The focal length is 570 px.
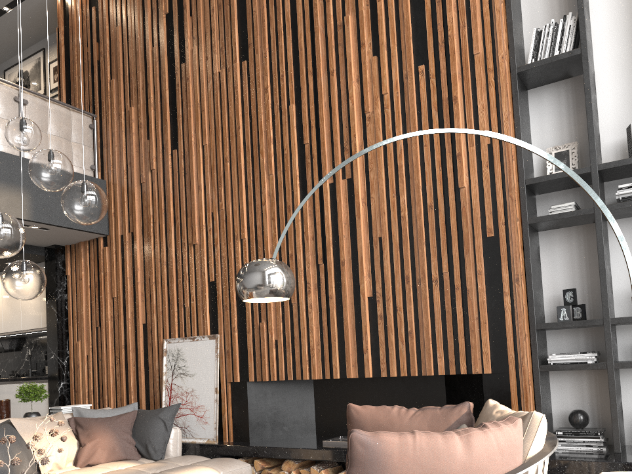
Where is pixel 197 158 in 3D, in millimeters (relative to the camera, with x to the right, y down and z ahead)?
(-1152, -747, 5752)

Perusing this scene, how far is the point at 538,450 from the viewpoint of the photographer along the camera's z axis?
2301mm

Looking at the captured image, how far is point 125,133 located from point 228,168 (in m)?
1.60

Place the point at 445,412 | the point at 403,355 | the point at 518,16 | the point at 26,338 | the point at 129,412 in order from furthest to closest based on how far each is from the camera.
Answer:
the point at 26,338, the point at 129,412, the point at 518,16, the point at 403,355, the point at 445,412

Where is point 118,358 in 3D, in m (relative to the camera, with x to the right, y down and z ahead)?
(-2.10, 1.28, 6.00)

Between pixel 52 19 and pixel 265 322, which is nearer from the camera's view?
pixel 265 322

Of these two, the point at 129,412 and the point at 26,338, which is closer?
the point at 129,412

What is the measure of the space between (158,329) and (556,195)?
384 cm

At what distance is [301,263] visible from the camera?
4880mm

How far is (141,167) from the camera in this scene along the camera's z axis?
6151mm

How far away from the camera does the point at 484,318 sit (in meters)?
3.97

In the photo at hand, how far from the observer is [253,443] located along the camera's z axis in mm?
4851

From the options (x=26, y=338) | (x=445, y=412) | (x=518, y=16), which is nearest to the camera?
(x=445, y=412)

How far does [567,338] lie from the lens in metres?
4.12

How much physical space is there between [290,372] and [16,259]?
13.2ft

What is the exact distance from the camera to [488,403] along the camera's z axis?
2.97m

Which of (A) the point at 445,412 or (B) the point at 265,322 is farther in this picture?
(B) the point at 265,322

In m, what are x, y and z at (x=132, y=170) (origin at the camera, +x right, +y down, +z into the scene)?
(-1.93, -0.69, 6.21)

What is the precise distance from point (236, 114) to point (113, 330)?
104 inches

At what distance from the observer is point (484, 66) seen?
4.31 meters

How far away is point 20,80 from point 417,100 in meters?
6.45

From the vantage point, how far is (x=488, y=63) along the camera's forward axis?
428 cm

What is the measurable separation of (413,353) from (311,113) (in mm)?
2205
